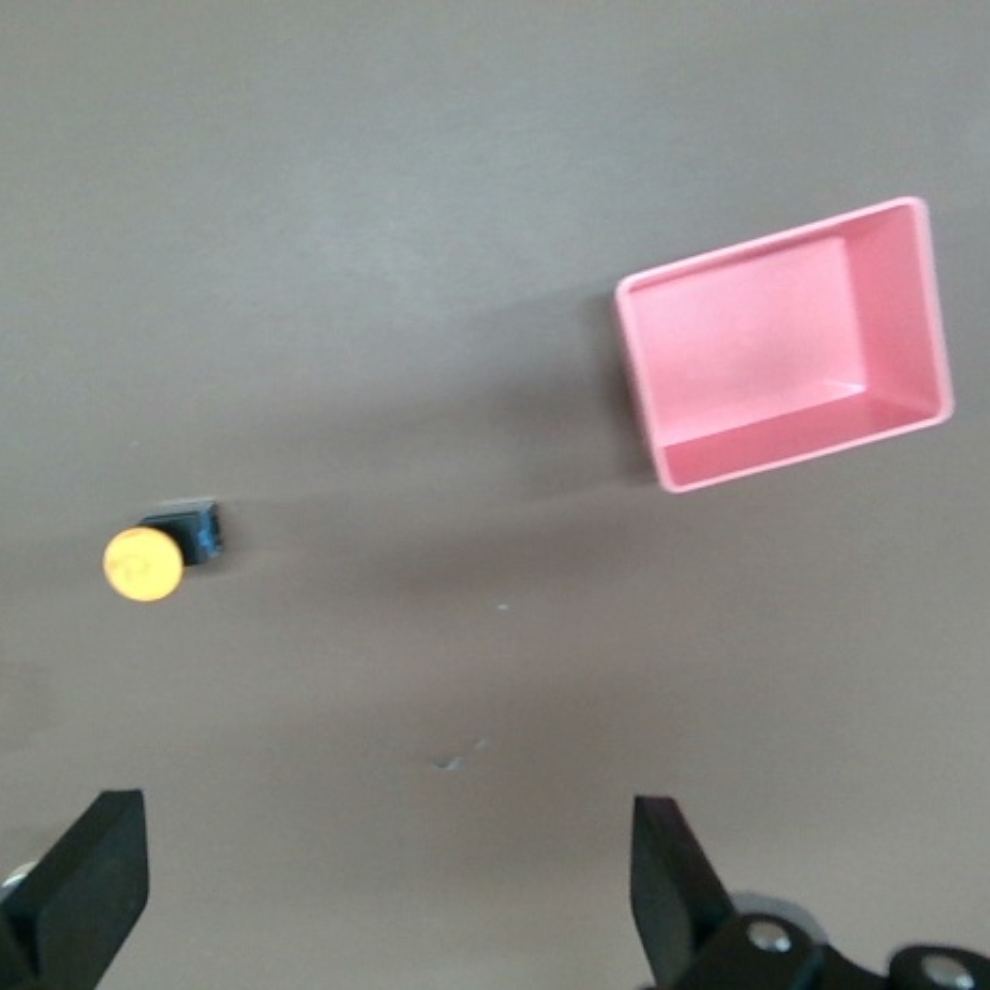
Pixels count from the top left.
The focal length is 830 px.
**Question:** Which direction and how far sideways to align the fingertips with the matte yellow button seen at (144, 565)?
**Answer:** 14.3 cm to the left

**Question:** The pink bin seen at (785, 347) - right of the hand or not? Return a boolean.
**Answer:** True

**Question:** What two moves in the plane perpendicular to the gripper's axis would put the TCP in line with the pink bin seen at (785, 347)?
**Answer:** 20.1 cm to the right / 11.9 cm up

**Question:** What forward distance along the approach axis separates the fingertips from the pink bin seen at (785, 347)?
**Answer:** Approx. 31.2 cm

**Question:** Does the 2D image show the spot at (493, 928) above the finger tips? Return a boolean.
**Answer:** False

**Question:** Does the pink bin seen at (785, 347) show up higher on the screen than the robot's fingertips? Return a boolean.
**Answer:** True

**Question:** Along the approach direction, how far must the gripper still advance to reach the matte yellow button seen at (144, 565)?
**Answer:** Approx. 25.8 cm

